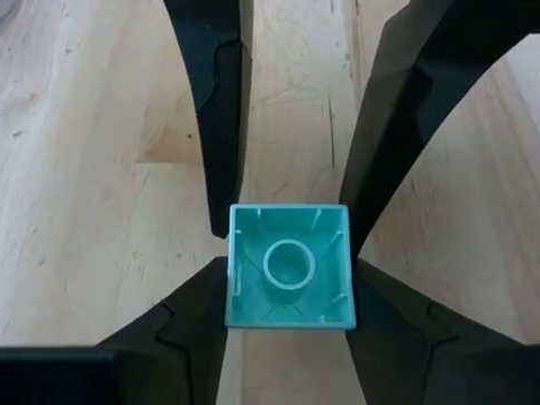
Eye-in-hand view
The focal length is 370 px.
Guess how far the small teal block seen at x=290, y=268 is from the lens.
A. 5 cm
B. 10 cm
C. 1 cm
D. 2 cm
B
